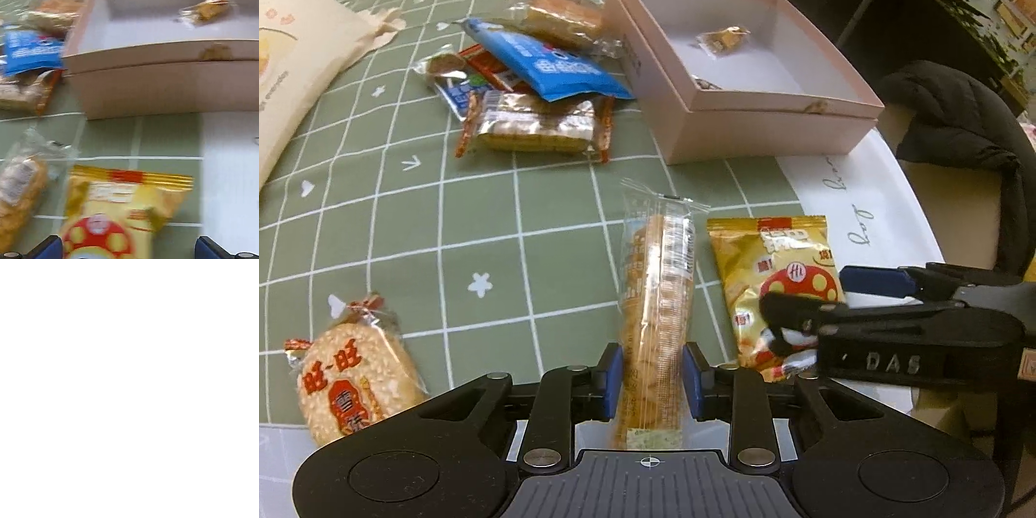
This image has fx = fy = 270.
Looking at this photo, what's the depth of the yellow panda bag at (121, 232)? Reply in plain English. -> About 12.2cm from the camera.
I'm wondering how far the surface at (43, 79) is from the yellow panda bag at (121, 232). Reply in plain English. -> The distance is about 18.3cm.
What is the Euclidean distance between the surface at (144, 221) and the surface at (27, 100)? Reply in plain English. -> Somewhere around 17.5cm.
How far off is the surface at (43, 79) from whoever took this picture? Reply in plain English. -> That's 25.6cm.
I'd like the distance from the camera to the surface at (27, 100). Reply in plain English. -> It's 24.8cm away.
